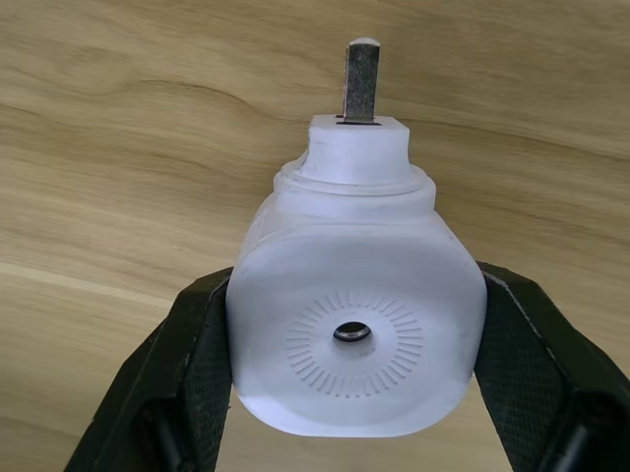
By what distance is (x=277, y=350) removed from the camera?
0.268 ft

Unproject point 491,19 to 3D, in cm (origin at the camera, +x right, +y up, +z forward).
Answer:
(4.5, 5.6, 9.6)

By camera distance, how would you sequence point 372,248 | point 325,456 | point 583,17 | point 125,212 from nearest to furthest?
point 372,248
point 583,17
point 125,212
point 325,456

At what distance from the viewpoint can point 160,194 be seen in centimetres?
12.0

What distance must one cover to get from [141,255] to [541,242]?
12.9 cm

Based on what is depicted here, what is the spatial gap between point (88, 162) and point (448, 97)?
0.356ft

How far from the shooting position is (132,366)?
0.208ft

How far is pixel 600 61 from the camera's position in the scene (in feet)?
0.324

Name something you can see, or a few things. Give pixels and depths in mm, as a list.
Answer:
- mosquito repellent heater (354,306): 79 mm

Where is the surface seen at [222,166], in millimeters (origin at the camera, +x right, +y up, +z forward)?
(-28, 21, 115)

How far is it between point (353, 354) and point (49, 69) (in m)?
0.116

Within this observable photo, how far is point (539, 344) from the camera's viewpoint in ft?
0.211

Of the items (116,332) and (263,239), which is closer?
(263,239)

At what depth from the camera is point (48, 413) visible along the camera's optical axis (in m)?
0.160

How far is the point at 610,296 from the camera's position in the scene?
0.121 meters

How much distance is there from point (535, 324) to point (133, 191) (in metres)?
0.114

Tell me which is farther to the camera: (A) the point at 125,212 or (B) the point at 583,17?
(A) the point at 125,212

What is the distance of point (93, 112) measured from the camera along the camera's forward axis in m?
0.112
